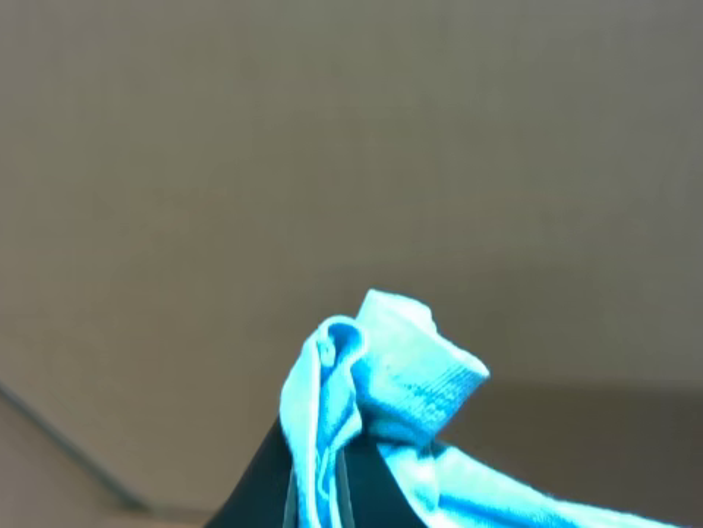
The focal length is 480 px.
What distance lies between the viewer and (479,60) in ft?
0.687

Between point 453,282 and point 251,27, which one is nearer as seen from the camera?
point 251,27

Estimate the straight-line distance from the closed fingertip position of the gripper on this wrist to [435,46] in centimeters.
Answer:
17.6

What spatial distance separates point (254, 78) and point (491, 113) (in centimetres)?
11.3

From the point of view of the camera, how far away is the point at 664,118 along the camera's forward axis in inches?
8.43

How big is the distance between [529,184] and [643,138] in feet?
0.167

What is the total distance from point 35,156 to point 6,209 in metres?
0.061

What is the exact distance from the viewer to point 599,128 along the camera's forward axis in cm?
22.1

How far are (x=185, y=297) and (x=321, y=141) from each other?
6.69 inches

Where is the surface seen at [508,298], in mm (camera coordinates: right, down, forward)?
(94, 21, 294)

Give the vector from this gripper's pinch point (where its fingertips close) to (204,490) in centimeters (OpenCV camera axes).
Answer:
(-16.9, 23.7, 46.1)

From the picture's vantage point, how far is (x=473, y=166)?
0.244m

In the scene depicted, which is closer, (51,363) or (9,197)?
(9,197)

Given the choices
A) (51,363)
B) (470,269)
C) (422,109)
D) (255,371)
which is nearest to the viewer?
(422,109)

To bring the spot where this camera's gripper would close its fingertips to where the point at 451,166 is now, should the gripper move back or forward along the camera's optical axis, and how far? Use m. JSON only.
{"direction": "forward", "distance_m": 0.151}

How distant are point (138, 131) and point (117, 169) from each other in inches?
1.30

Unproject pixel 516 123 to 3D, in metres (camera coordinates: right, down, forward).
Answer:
(0.076, -0.065, 0.226)

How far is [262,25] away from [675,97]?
180mm

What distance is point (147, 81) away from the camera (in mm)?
234

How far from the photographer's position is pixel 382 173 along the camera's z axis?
25.4 centimetres

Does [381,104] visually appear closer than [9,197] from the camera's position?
Yes

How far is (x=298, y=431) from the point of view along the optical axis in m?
0.079

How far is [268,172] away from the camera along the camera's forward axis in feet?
0.854

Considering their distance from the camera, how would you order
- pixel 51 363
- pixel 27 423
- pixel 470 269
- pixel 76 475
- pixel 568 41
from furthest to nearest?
pixel 76 475 > pixel 27 423 > pixel 51 363 > pixel 470 269 > pixel 568 41

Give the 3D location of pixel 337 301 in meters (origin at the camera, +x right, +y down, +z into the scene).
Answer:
(-0.010, 0.025, 0.319)

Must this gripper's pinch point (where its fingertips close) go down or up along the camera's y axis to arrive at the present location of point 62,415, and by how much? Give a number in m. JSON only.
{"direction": "down", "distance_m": 0.134}

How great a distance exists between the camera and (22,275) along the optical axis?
35.2cm
